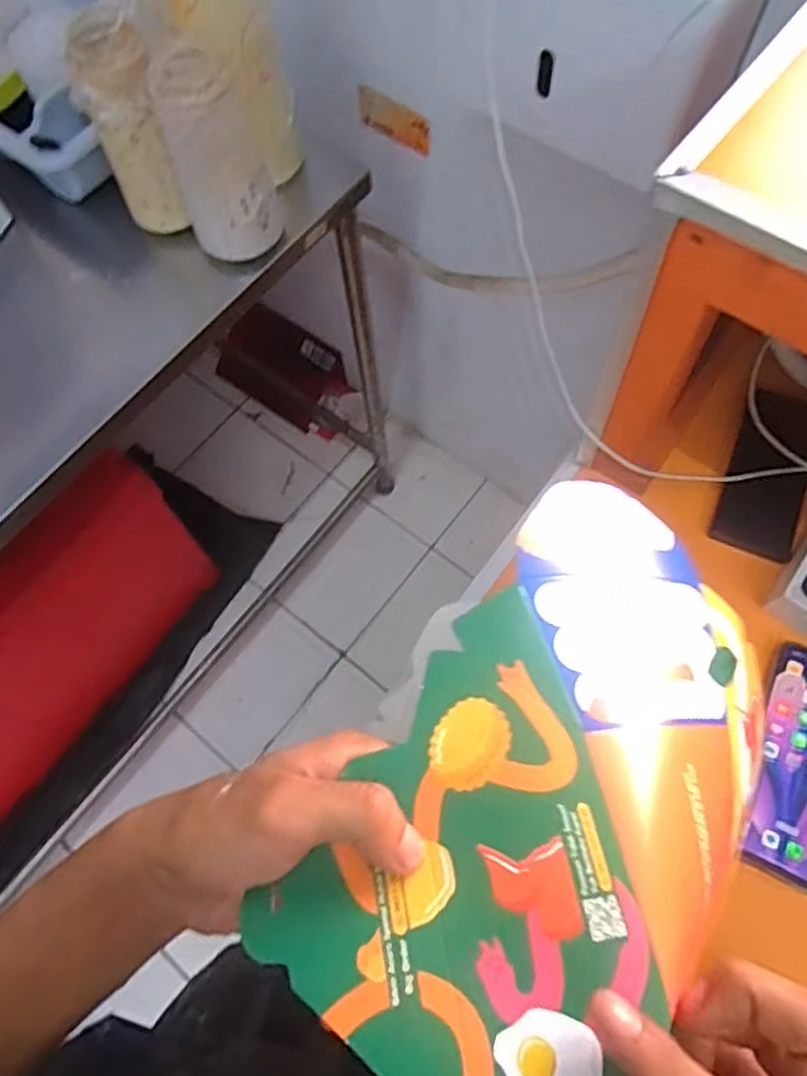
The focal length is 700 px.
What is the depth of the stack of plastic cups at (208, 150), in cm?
69.4
